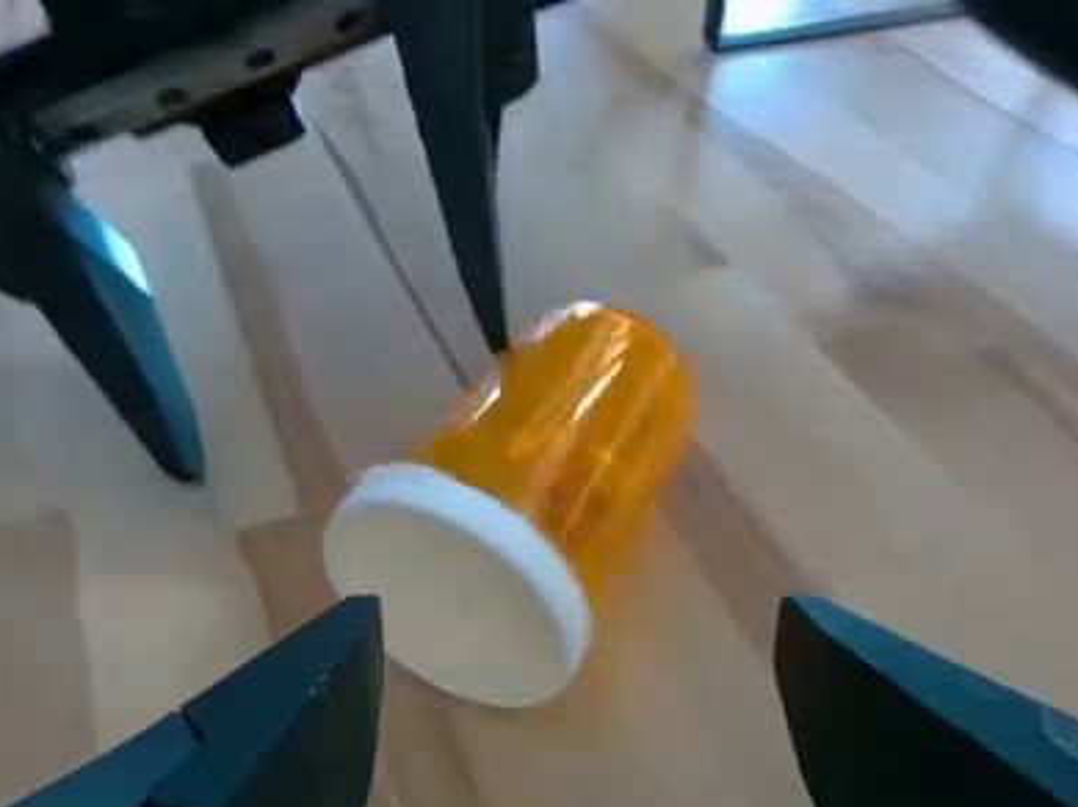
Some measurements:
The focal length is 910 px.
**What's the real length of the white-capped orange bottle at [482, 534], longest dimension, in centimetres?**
~7.3 centimetres

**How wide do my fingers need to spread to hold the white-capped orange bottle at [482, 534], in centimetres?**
~4.0 centimetres

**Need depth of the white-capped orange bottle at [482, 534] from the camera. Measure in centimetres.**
~12.8 centimetres

